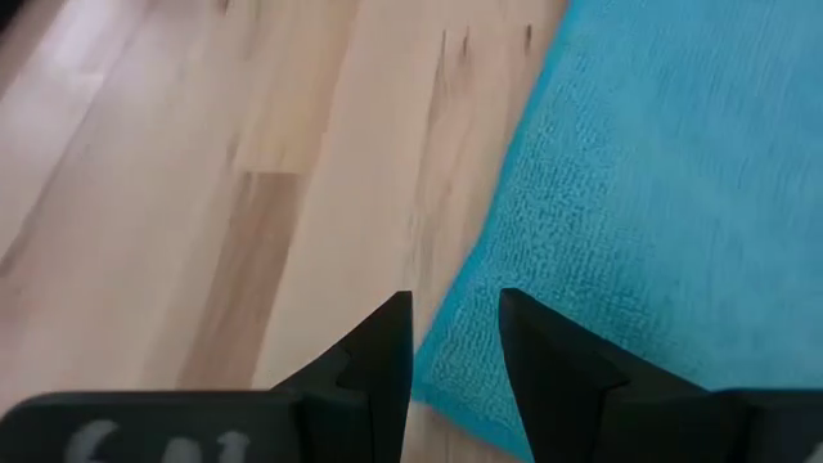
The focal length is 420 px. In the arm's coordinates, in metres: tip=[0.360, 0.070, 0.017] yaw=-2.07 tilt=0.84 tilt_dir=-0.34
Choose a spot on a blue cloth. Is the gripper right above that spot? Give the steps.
Blue cloth: pixel (652, 230)
Going straight down, the gripper lands at: (461, 331)
Error right in the picture ≈ 0.063 m
Error up in the picture ≈ 0.029 m
Picture right, in the arm's axes = (cos(yaw), sin(yaw)) = (cos(-2.07), sin(-2.07)) = (-0.479, -0.878)
Picture up, in the arm's axes = (-sin(yaw), cos(yaw)) = (0.878, -0.479)
Move = error right × picture right + error up × picture up = 0.063 × (-0.479, -0.878) + 0.029 × (0.878, -0.479) = (-0.005, -0.069) m
Target = tip + move = (0.360, 0.070) + (-0.005, -0.069) = (0.355, 0.001) m
Distance to move = √((-0.005)² + (-0.069)²) = 0.069 m
Lined up (within 0.02 m)? 0.069 ≥ 0.02, so no
